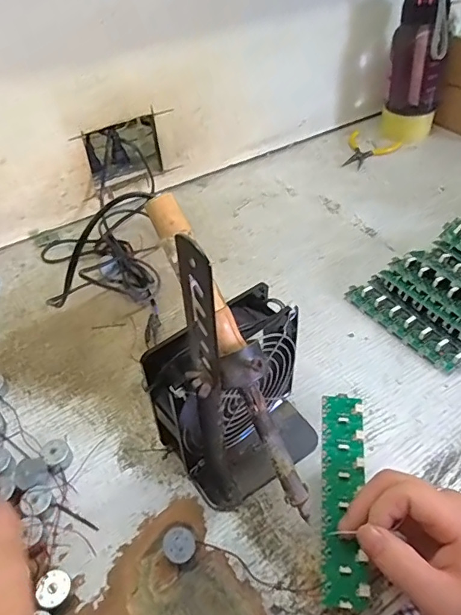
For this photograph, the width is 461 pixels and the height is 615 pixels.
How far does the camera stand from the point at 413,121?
79.0 cm

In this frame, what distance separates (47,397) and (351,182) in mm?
532

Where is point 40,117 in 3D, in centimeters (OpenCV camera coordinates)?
(-22.9, -22.9, 56.6)

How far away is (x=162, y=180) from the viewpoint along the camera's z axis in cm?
70.3

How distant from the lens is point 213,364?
26.7 cm

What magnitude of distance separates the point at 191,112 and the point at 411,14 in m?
0.375

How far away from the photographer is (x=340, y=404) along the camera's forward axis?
356 millimetres

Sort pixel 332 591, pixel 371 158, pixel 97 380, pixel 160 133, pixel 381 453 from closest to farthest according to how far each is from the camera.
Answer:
pixel 332 591 < pixel 381 453 < pixel 97 380 < pixel 160 133 < pixel 371 158

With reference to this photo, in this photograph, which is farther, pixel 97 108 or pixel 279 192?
pixel 279 192

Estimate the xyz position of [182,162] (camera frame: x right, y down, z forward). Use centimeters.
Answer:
(-7.1, -21.6, 70.1)

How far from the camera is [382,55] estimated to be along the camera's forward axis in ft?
2.570

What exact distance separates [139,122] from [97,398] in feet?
1.513

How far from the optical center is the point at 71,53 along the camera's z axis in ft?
1.843

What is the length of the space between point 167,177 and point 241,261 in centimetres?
21.0

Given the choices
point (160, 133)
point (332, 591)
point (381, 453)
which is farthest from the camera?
point (160, 133)

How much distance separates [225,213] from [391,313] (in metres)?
0.287

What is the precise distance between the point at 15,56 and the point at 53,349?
1.099ft

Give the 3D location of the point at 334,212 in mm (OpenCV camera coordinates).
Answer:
(147, -134, 663)

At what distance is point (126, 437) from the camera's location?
415mm

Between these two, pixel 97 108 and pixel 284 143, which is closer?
pixel 97 108

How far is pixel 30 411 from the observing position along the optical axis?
43.4 centimetres

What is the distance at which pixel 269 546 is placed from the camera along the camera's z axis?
34.6 cm

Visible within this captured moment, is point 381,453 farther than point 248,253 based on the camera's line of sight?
No
